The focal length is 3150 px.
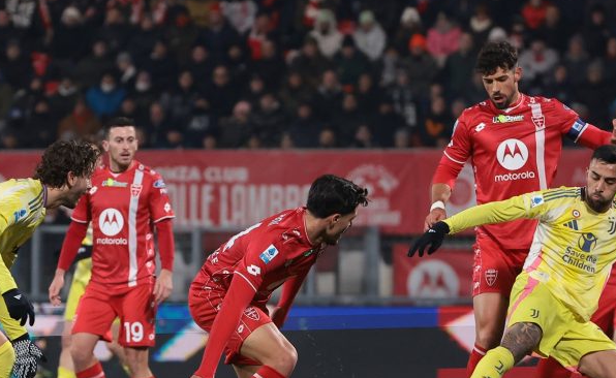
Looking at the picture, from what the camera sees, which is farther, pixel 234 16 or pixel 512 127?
pixel 234 16

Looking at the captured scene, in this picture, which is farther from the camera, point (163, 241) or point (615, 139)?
point (163, 241)

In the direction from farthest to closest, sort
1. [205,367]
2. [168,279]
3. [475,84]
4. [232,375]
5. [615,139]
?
1. [475,84]
2. [232,375]
3. [168,279]
4. [615,139]
5. [205,367]

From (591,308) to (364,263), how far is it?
16301mm

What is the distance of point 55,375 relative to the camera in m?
34.9

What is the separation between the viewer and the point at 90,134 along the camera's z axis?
40952 mm

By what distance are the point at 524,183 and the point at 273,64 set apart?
77.0 ft

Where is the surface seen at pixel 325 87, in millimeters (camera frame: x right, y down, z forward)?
(221, -1321, 40853)

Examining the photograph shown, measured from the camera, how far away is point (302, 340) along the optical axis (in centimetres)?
3440

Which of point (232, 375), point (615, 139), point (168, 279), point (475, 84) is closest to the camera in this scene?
point (615, 139)

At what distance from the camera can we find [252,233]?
16.8 meters

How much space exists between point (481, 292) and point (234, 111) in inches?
858

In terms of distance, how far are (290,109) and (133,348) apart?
722 inches

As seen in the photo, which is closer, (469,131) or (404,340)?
(469,131)

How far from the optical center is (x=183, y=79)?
42.2m

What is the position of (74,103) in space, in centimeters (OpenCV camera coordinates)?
(-310, -114, 4192)

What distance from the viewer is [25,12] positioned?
45843mm

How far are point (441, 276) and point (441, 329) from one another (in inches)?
45.2

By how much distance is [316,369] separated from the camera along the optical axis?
35.0 meters

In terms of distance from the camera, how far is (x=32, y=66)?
44.2 metres

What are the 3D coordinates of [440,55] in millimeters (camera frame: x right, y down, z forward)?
(1769, -1782, 41914)

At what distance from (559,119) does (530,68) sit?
20824mm

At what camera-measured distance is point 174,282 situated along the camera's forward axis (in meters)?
34.9
